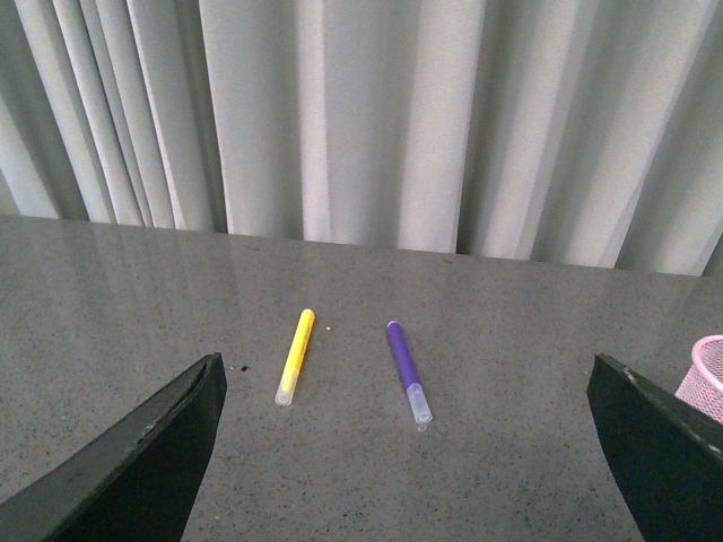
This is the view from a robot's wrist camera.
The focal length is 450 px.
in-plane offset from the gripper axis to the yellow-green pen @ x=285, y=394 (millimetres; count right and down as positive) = (-79, 232)
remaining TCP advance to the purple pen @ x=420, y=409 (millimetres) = 216
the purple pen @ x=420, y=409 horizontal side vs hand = right
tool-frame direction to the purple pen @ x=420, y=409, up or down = down
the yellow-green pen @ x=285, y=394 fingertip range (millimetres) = 336
